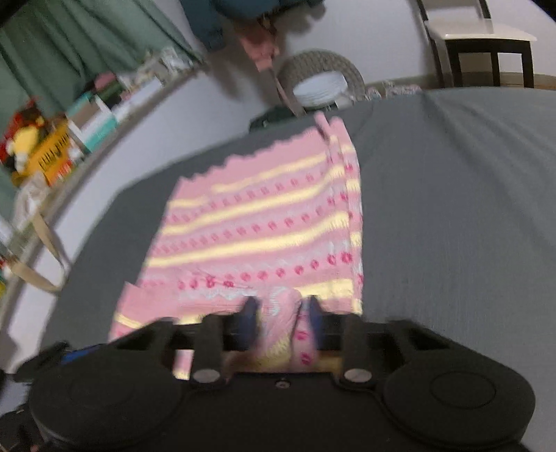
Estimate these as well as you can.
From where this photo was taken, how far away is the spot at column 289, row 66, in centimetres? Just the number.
123.2
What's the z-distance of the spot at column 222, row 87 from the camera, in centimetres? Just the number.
112.5
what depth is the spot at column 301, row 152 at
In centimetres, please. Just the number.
27.3
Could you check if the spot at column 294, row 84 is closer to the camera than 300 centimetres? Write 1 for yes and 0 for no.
1
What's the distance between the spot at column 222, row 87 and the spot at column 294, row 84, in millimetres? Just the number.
421
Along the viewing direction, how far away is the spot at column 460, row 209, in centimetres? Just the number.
15.5
